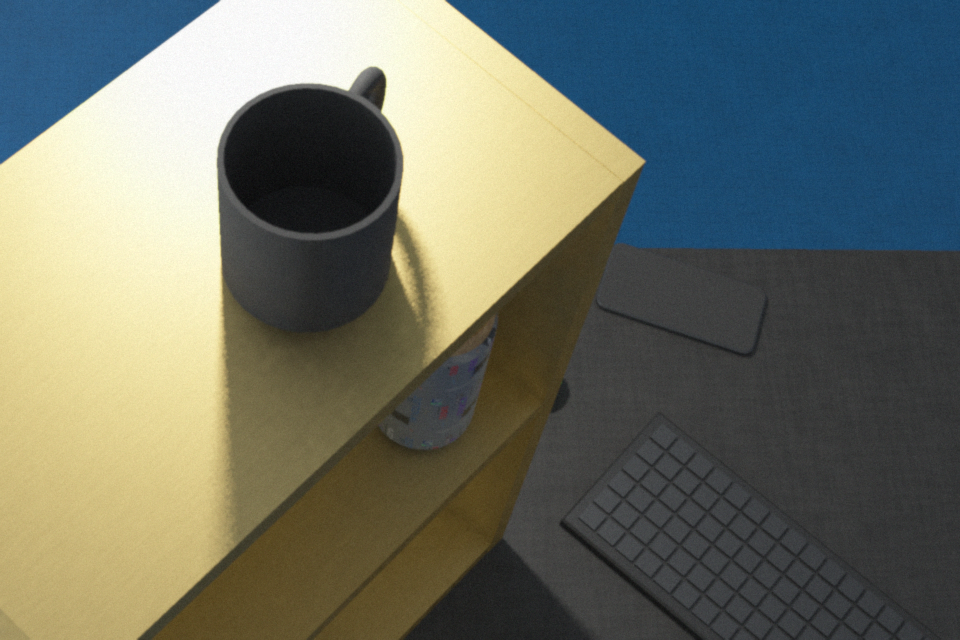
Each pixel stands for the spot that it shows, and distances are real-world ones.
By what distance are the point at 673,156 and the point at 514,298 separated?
167.2 cm

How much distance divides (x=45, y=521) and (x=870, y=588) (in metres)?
0.790

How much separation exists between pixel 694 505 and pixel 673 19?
5.154 ft

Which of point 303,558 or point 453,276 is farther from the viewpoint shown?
point 303,558

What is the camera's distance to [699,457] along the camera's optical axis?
4.340ft

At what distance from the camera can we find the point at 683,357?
1383 millimetres

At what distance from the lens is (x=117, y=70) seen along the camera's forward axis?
2.544 meters

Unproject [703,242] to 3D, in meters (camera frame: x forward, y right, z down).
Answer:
(2.525, 0.348, -0.121)

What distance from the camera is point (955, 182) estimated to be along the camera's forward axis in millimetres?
2636

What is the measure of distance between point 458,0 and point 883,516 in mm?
1561

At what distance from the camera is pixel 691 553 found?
1.283m

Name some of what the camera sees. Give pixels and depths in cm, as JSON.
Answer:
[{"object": "phone", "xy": [681, 299], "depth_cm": 140.0}]

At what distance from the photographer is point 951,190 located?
103.47 inches

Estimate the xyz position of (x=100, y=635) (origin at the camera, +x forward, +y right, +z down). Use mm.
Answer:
(668, -156, 130)

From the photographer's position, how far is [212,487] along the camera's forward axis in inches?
27.70

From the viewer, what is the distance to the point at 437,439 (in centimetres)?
99.2

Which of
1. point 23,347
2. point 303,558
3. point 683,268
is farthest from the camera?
point 683,268

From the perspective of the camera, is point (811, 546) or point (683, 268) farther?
point (683, 268)
